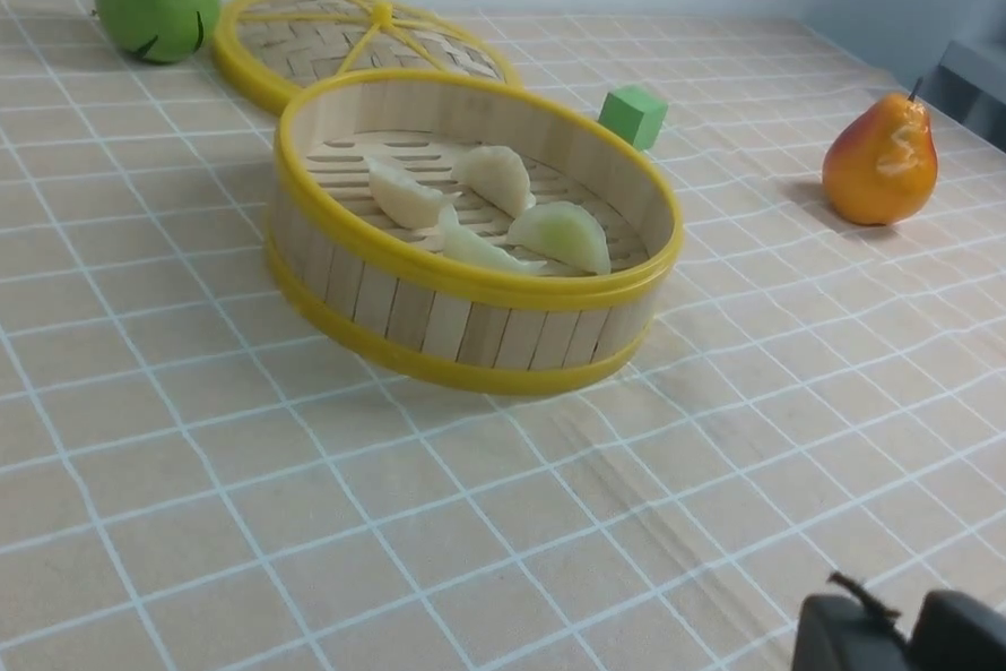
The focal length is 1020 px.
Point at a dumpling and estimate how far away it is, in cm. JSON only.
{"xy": [491, 172], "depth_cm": 58.5}
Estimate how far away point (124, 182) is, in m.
0.557
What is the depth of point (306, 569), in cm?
39.4
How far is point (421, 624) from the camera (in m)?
0.388
